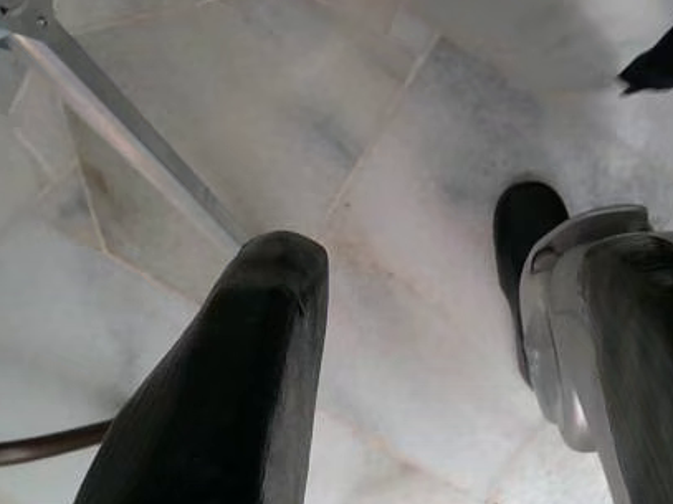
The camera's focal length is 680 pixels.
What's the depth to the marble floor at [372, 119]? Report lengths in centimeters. I'd say 61.4 cm.
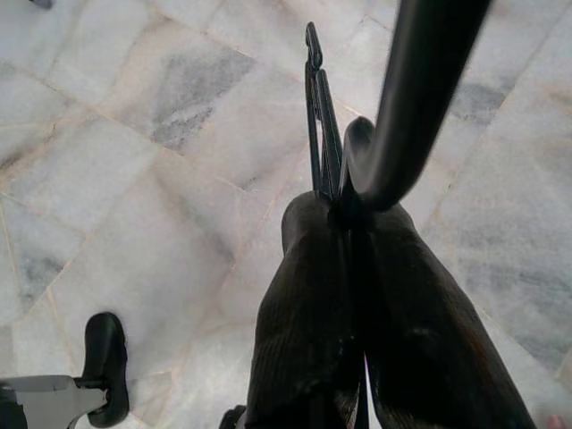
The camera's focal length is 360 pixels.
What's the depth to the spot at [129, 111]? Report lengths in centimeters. I'd say 73.3 cm.
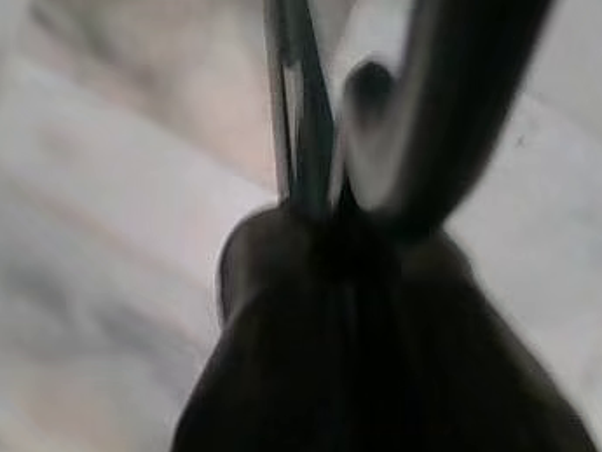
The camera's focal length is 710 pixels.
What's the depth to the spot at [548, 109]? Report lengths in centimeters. I'd say 71.9 cm.
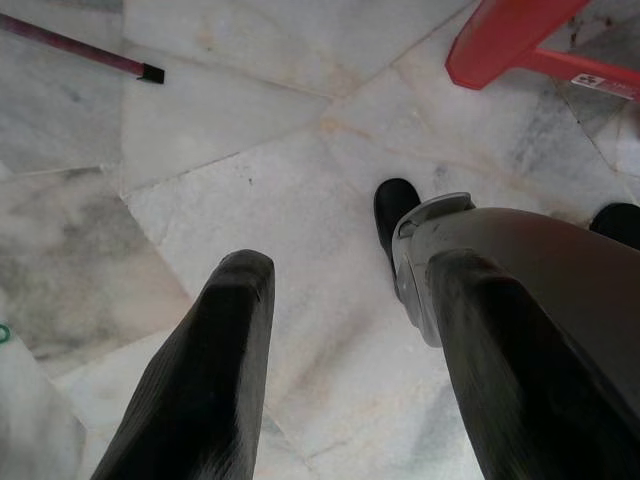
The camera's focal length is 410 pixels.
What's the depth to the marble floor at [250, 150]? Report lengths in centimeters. I'd say 62.1 cm.
